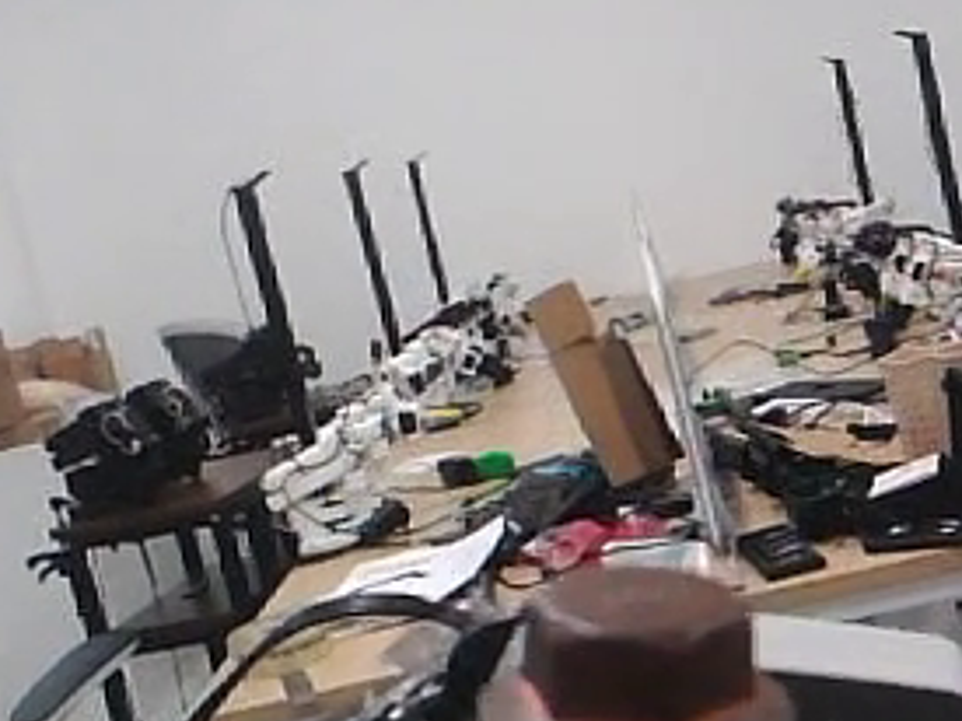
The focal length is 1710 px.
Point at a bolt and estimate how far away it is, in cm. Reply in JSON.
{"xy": [631, 649], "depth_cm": 10.5}
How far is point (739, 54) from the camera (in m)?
4.547
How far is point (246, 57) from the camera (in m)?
4.622
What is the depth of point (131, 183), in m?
4.713
